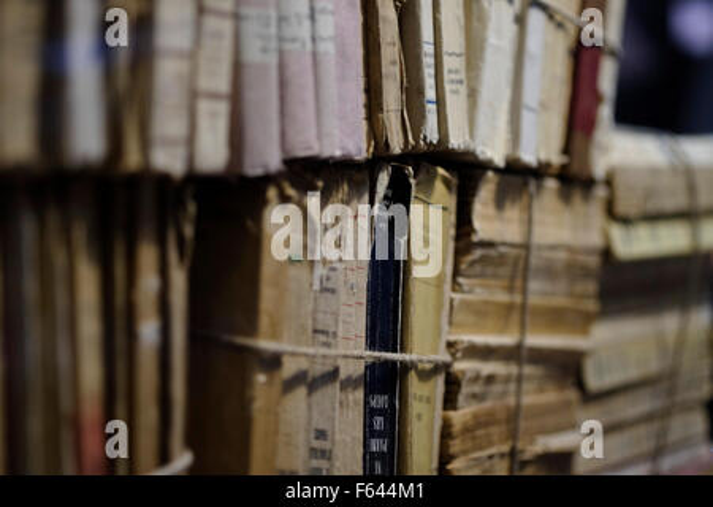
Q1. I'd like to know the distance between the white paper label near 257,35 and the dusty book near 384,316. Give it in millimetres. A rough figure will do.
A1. 174 millimeters.

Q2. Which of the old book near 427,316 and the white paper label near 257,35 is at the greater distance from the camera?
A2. The old book.

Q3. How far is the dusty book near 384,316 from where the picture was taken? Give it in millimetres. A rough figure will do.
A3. 633 millimeters.

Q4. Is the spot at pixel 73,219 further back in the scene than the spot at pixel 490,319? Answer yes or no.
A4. No.

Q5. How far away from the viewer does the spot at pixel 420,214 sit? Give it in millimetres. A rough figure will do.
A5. 639 millimeters.

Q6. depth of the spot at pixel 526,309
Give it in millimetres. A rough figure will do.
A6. 727 millimeters.

